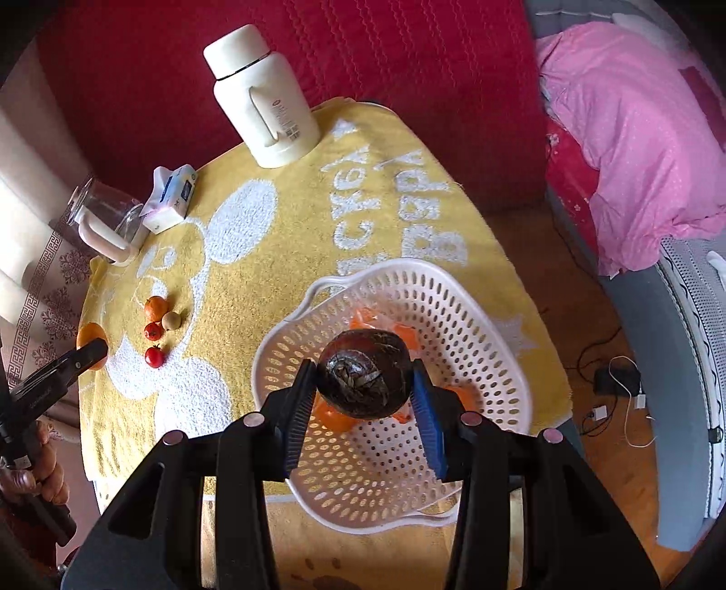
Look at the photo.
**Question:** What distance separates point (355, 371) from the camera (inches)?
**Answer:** It's roughly 4.3 in from the lens.

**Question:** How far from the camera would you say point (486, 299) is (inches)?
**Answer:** Somewhere near 9.7 in.

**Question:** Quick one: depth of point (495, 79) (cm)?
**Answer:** 65.3 cm or so.

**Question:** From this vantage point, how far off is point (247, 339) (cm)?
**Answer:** 29.1 cm, roughly.

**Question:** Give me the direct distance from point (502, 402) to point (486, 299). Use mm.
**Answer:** They're about 106 mm apart.

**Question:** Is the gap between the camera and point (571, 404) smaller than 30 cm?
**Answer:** Yes.

